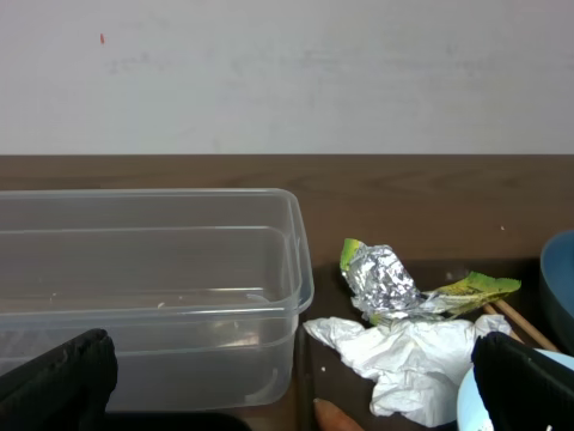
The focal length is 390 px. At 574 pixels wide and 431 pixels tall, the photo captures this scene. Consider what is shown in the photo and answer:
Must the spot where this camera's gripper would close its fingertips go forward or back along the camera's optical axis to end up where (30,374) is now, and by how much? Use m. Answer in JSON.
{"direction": "back", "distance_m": 0.022}

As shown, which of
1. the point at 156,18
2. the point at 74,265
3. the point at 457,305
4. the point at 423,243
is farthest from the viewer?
the point at 156,18

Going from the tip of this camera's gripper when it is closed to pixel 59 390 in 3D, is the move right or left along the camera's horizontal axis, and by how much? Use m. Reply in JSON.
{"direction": "left", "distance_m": 0.047}

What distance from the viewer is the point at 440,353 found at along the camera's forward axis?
26.7 centimetres

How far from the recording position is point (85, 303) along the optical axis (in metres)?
0.34

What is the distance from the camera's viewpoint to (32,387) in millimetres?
71

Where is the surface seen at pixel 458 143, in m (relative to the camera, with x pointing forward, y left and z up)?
(0.611, -0.273, 0.115)

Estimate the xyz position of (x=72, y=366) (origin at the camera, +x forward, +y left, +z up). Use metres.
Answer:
(0.083, 0.046, -0.032)

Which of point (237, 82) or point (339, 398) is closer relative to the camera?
point (339, 398)

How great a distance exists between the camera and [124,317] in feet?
0.65

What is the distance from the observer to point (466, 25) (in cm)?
52.1

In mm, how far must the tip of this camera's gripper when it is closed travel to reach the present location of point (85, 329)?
151

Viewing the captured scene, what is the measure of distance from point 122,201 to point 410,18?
1.439ft

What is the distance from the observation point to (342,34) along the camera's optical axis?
515 mm

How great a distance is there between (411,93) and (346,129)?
10.8cm

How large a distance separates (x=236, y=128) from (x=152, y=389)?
40.9 centimetres

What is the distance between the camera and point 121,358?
216 mm

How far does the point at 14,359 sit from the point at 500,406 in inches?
9.29

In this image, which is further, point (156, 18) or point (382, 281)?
point (156, 18)

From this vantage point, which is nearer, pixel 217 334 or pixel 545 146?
pixel 217 334

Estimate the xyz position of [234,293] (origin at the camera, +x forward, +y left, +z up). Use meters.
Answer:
(0.346, 0.046, -0.069)

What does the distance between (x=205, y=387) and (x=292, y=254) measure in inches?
3.87

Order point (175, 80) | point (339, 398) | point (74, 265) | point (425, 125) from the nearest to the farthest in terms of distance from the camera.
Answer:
point (339, 398)
point (74, 265)
point (175, 80)
point (425, 125)

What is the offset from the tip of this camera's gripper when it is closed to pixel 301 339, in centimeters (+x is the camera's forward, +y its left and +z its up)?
(20.4, -1.1, -6.1)

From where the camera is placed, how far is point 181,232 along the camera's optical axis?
12.57 inches

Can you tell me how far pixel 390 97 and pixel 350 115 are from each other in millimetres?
62

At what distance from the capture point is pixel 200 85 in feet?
1.75
